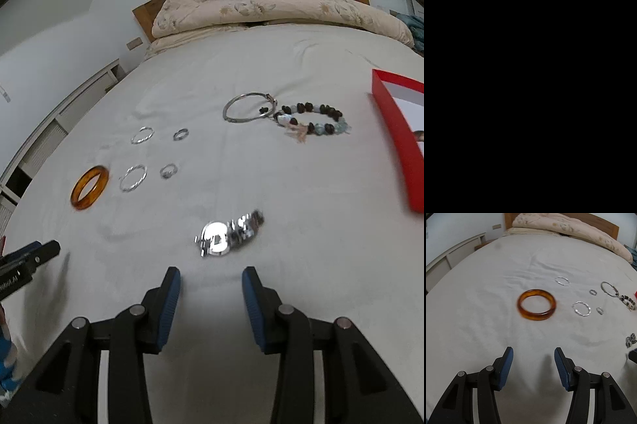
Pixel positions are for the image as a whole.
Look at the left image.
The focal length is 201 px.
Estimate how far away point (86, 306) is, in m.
0.149
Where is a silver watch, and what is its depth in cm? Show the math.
Pixel: (229, 235)
Endpoints: (196, 244), (259, 227)
Size in the image = sqrt((259 - 196)^2 + (244 - 227)^2) = 65 px
True size: about 4.6 cm
Depth = focal length * true size / size in the image = 201 * 4.6 / 65 = 14.2 cm
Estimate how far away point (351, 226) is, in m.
0.109
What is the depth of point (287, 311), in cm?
7.5
